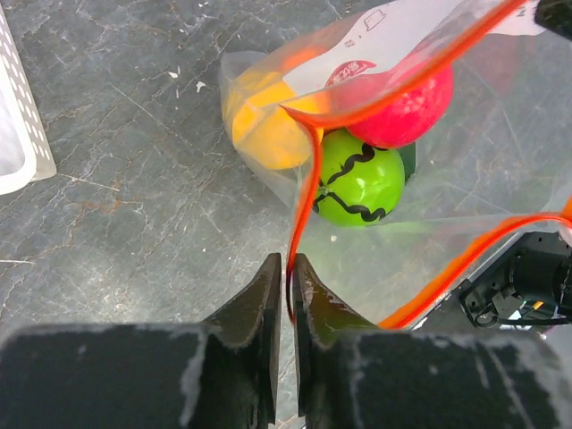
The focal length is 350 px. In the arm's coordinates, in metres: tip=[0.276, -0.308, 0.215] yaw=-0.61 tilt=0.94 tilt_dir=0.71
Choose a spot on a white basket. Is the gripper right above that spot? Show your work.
White basket: pixel (27, 160)
Going straight down, the gripper lands at: (222, 237)
Error right in the image ≈ -0.132 m
Error up in the image ≈ 0.054 m
Image right, in the arm's axes = (cos(yaw), sin(yaw)) = (cos(-0.61), sin(-0.61)) = (0.820, -0.573)
Image up, in the arm's axes = (-sin(yaw), cos(yaw)) = (0.573, 0.820)
Move = error right × image right + error up × image up = -0.132 × (0.820, -0.573) + 0.054 × (0.573, 0.820) = (-0.077, 0.120) m
Target = tip + move = (0.276, -0.308) + (-0.077, 0.120) = (0.199, -0.188) m
Distance to move = √((-0.077)² + 0.120²) = 0.143 m
Lined up (within 0.02 m)? 0.143 ≥ 0.02, so no
